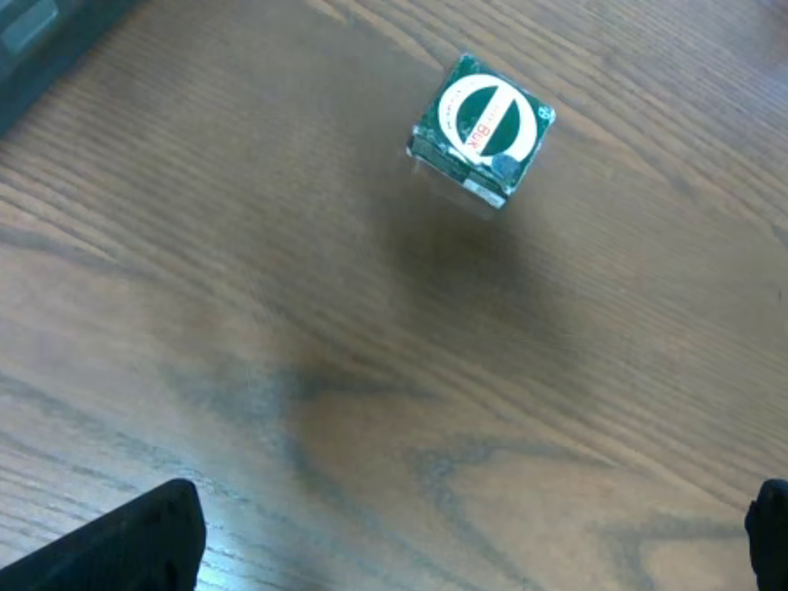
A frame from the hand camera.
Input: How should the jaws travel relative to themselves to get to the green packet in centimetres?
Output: right by 0.4, up by 2.8, forward by 24.2
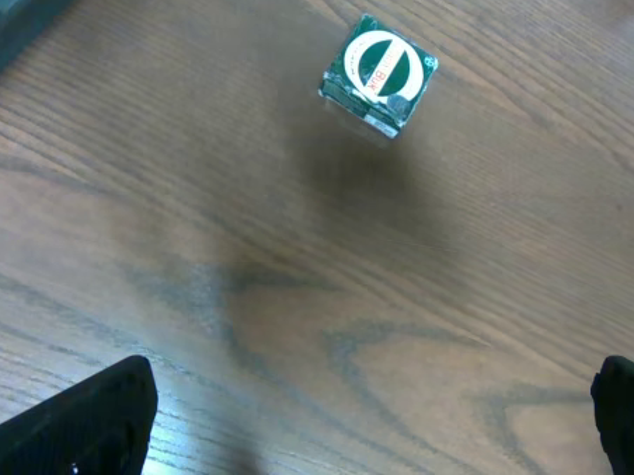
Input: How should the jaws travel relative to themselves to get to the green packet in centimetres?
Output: right by 0.8, up by 3.1, forward by 25.1
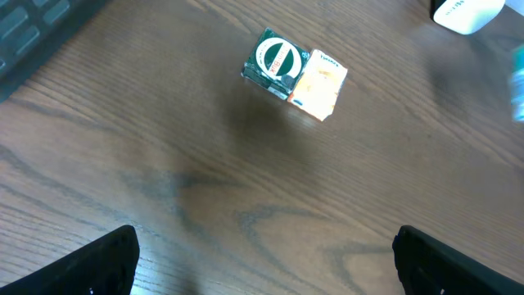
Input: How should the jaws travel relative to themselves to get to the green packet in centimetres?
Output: right by 1.6, up by 2.7, forward by 24.9
